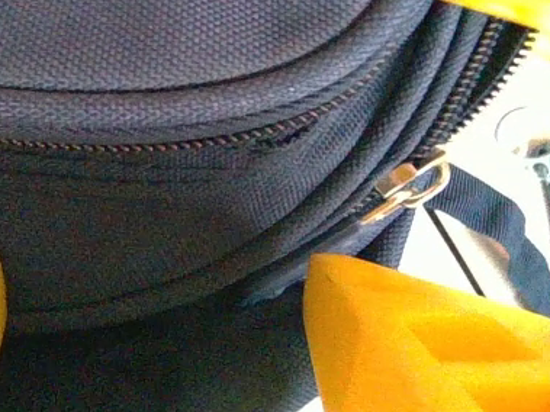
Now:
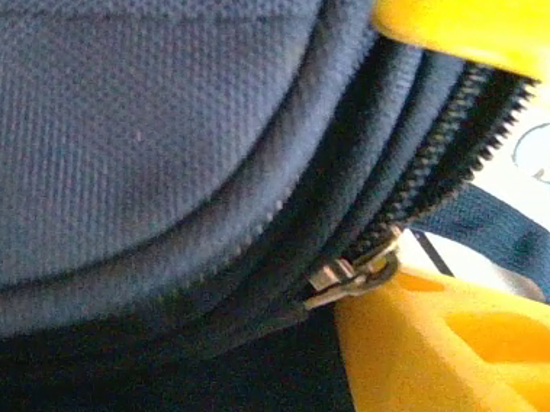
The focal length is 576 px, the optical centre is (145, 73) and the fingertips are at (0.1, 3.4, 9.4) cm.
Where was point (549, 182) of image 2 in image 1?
[523, 157]
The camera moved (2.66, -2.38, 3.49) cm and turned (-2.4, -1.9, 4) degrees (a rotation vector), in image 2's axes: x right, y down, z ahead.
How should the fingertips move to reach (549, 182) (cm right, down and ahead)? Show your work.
Same point in image 1: (523, 157)
Lens distortion: small
With the camera's turn undone = (523, 157) rotated by (2.4, 1.9, -4) degrees = (553, 106)
Shift in y = 106 - 182 = -76 px
Pixels from centre = 106 - 73 = 33 px
Depth = (focal length * move down - pixels from centre * move ahead) / shift = (576 * (-2.38) - 33 * 3.49) / (-76) = (-1370.88 - 115.17) / (-76) = -1486.05 / (-76) = 19.6 cm
Right of the camera ~ 14.0 cm
Down from the camera ~ 3.7 cm
From the fingertips = (right, down, depth) - fingertips = (14.0, 3.7, 19.6) - (0.1, 3.4, 9.4) = (13.9, 0.3, 10.2) cm
Between the fingers? no
